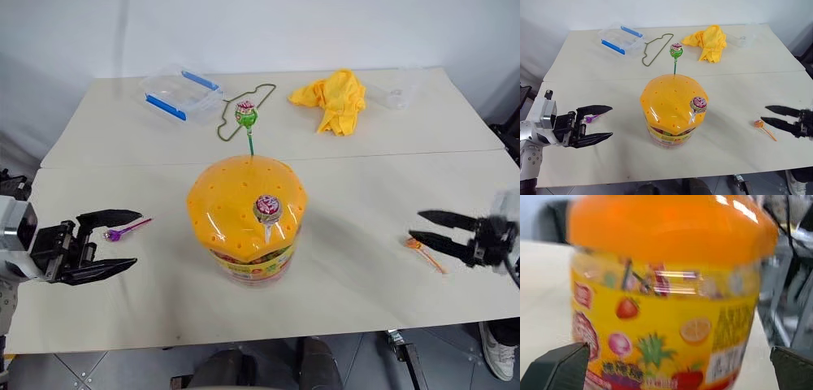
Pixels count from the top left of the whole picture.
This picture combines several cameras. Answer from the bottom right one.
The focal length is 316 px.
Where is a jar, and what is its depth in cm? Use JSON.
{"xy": [670, 302], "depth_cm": 15.0}
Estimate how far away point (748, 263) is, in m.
0.161
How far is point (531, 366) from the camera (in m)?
0.076
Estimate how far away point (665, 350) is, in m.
0.161
